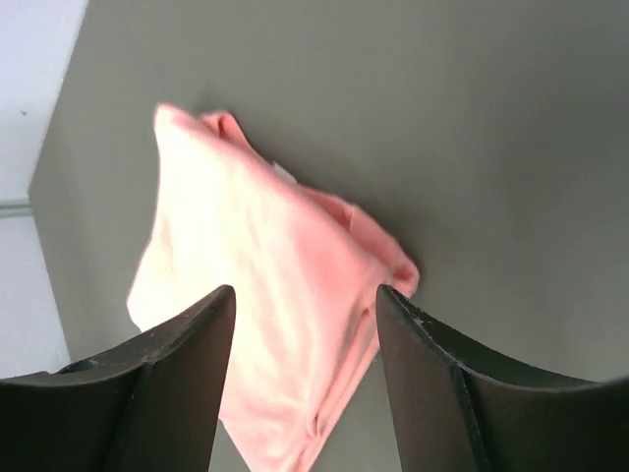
<question>Which one's nearer, point (427, 184) or point (598, 289)?</question>
<answer>point (598, 289)</answer>
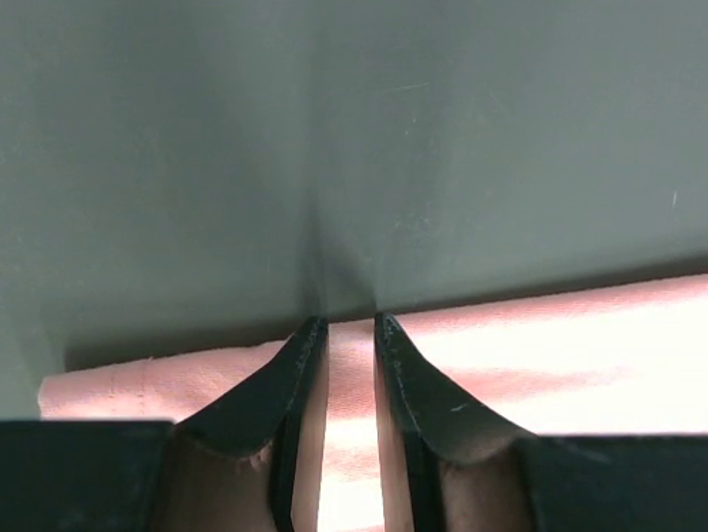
<question>Which one's nearer, point (663, 317) or point (272, 395)?</question>
<answer>point (272, 395)</answer>
